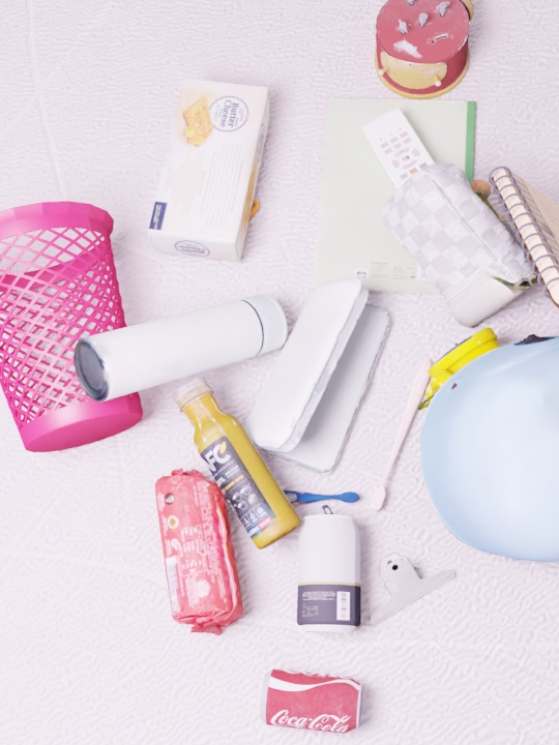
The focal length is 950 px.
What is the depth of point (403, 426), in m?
1.021
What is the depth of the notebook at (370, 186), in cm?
111.7
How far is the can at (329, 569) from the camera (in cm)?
96.8
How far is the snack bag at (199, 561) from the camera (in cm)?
97.8
